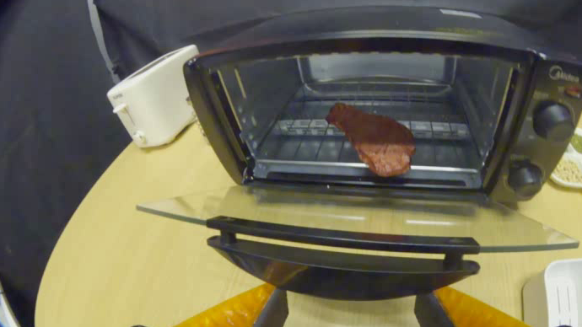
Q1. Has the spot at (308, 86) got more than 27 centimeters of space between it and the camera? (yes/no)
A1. yes

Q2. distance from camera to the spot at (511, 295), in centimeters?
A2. 15.2 centimeters

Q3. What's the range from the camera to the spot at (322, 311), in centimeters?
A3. 20.0 centimeters

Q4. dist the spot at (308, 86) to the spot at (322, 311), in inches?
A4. 14.9 inches

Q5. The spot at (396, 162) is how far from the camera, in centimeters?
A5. 23.5 centimeters

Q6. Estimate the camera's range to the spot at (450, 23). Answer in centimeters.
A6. 17.9 centimeters

